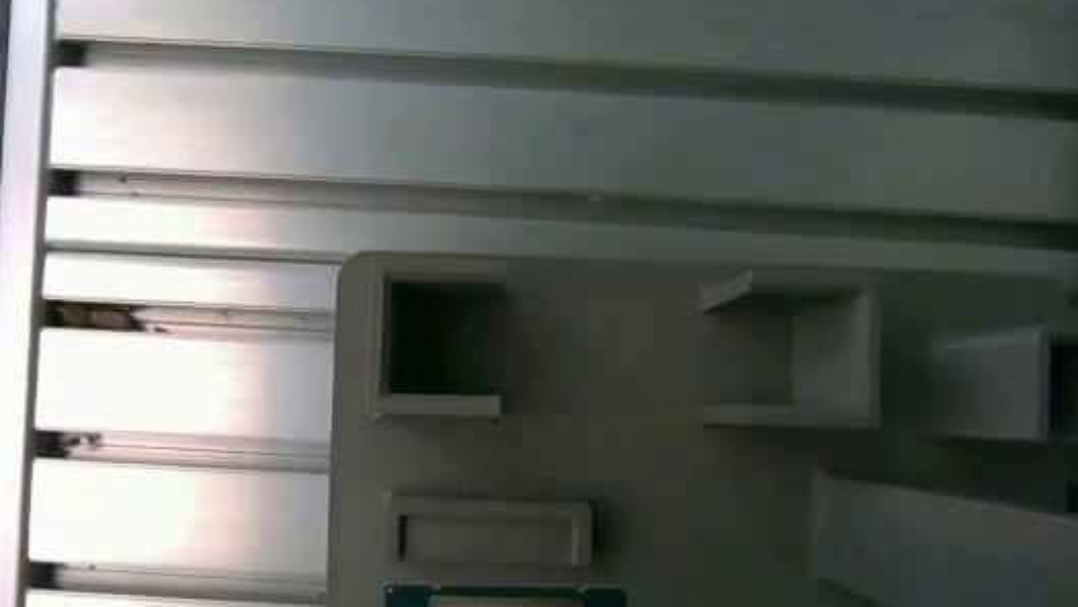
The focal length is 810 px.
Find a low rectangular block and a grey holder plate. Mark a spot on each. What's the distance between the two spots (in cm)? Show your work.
Low rectangular block: pixel (486, 530), depth ≈ 22.5 cm
Grey holder plate: pixel (701, 505), depth ≈ 23.7 cm
Offset across the image ≈ 6.4 cm
Depth offset = 23.7 − 22.5 = 1.2 cm
Distance = √(offset across the image² + depth offset²) = √(6.4² + 1.2²) = 6.5 cm
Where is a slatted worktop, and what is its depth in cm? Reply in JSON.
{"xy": [417, 115], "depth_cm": 24.4}
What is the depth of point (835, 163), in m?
0.244
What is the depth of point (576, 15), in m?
0.244
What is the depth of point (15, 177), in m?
0.245
